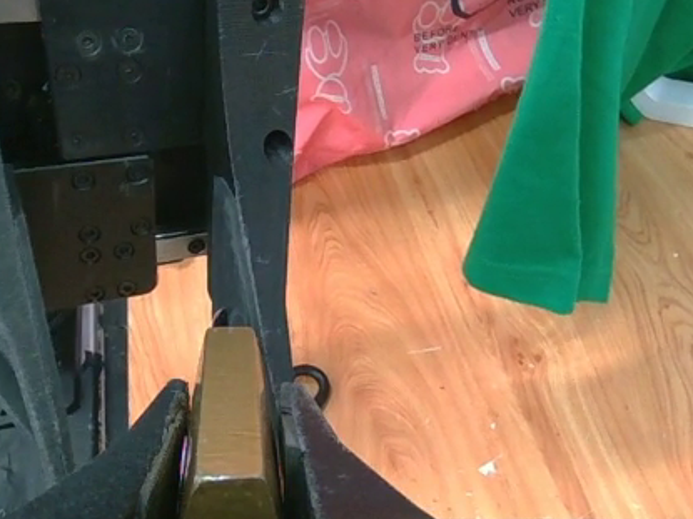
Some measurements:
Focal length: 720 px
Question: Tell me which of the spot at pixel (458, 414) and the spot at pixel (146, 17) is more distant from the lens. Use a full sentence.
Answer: Checking the spot at pixel (458, 414) against the spot at pixel (146, 17), the farther from the camera turns out to be the spot at pixel (458, 414).

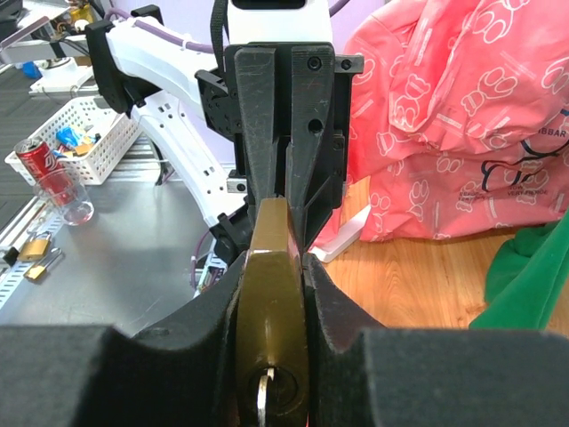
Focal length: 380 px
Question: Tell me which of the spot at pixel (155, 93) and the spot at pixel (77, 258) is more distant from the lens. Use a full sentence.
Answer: Checking the spot at pixel (155, 93) against the spot at pixel (77, 258), the farther from the camera turns out to be the spot at pixel (77, 258).

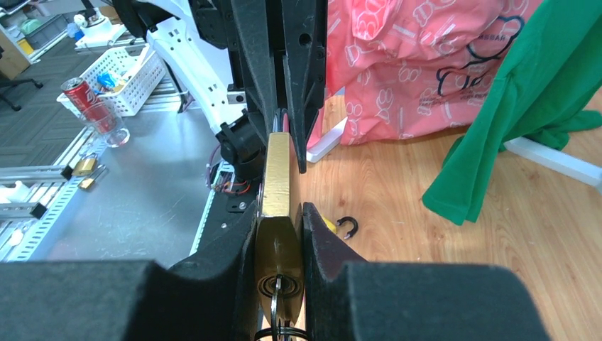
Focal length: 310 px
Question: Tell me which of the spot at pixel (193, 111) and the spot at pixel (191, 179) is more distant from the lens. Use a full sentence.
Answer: Checking the spot at pixel (193, 111) against the spot at pixel (191, 179), the farther from the camera turns out to be the spot at pixel (193, 111).

